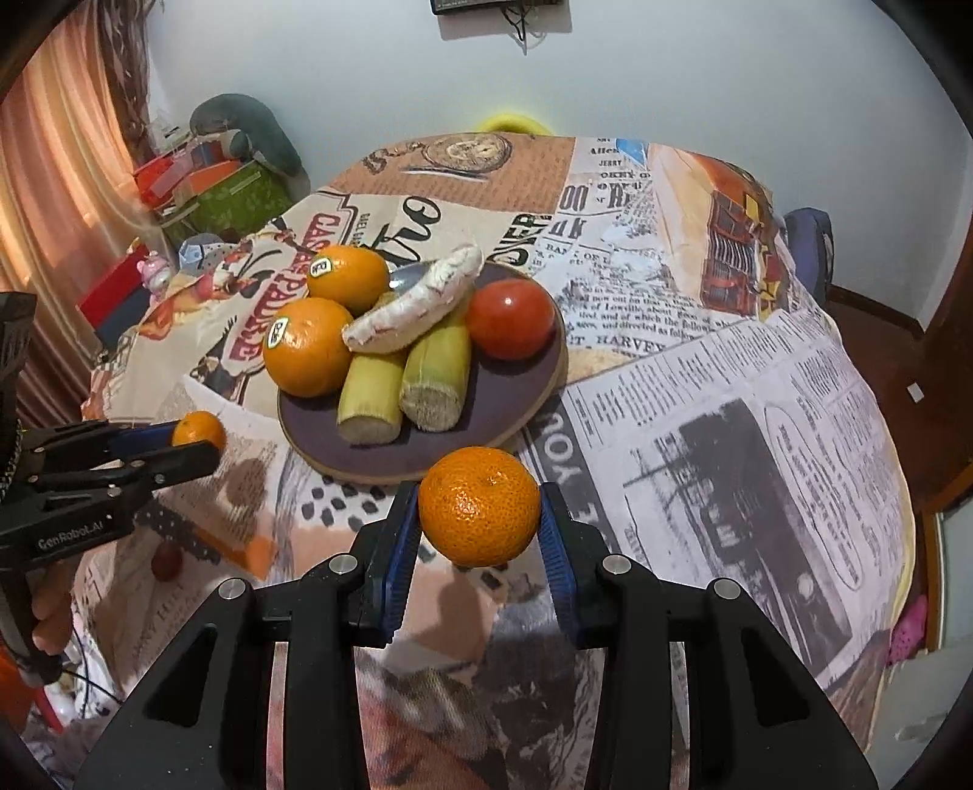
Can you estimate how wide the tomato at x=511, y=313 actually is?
5.0 centimeters.

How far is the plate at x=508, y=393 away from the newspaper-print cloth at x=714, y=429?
12.4 centimeters.

